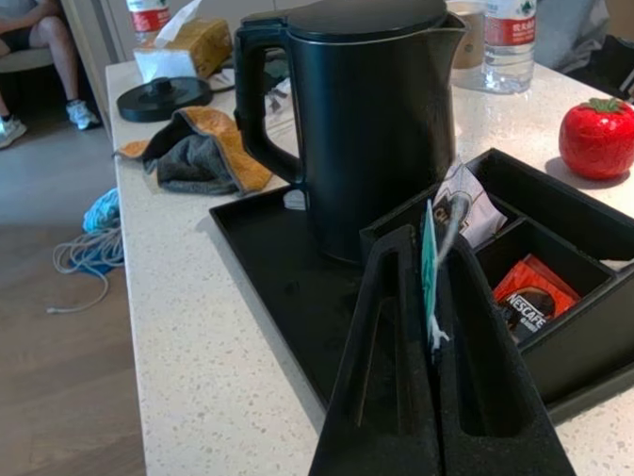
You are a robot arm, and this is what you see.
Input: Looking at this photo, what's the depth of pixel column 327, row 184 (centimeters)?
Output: 49.2 centimeters, roughly.
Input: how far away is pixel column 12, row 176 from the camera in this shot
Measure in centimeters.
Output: 315.9 centimeters, roughly.
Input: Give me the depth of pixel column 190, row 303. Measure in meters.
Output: Maybe 0.511 meters.
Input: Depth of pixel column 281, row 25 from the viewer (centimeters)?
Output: 48.5 centimeters from the camera.
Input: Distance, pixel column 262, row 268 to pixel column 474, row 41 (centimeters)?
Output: Close to 50.2 centimeters.
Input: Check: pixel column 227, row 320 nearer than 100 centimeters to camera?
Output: yep
